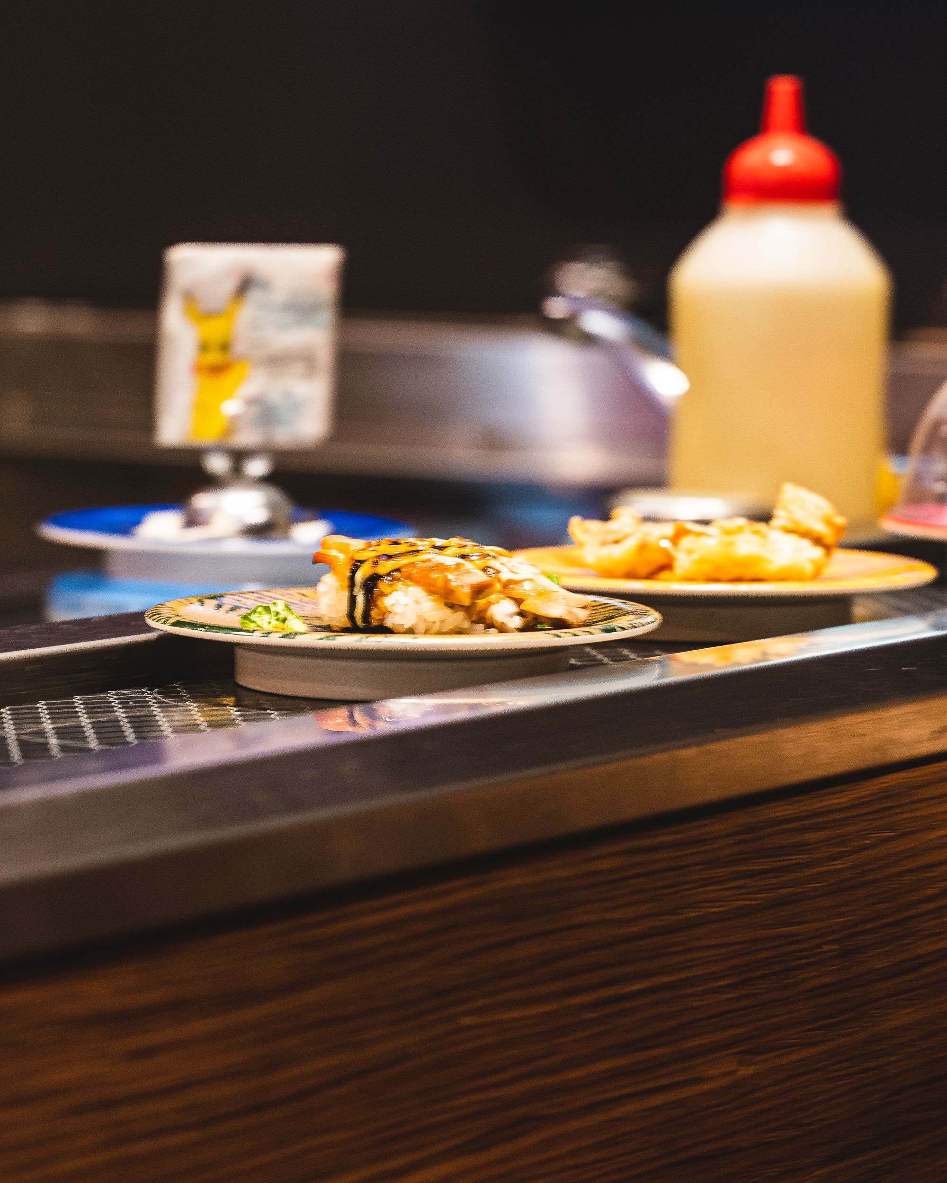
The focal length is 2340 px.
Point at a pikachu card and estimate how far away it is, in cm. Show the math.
Location: (247, 344)
Edge pixels: (224, 446), (269, 245)
Apparent size = √((269 − 224)² + (446 − 245)²) = 206 px
Real size ≈ 8.4 cm
Depth = focal length × real size / apparent size = 2340 × 8.4 / 206 = 95.4 cm
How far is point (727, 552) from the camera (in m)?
0.789
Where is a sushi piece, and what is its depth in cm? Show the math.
Location: (438, 589)
Edge pixels: (322, 578), (590, 604)
Apparent size = √((590 − 322)² + (604 − 578)²) = 269 px
Real size ≈ 8.0 cm
Depth = focal length × real size / apparent size = 2340 × 8.0 / 269 = 69.6 cm
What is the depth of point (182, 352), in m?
0.958
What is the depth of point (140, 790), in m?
0.600
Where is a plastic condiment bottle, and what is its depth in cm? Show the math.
Location: (782, 328)
Edge pixels: (772, 498), (779, 76)
Apparent size = √((779 − 772)² + (498 − 76)²) = 422 px
Real size ≈ 18.4 cm
Depth = focal length × real size / apparent size = 2340 × 18.4 / 422 = 102.0 cm
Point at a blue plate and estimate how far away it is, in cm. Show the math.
Location: (135, 514)
Edge pixels: (46, 521), (408, 528)
Apparent size = √((408 − 46)² + (528 − 521)²) = 362 px
Real size ≈ 15.3 cm
Depth = focal length × real size / apparent size = 2340 × 15.3 / 362 = 98.9 cm
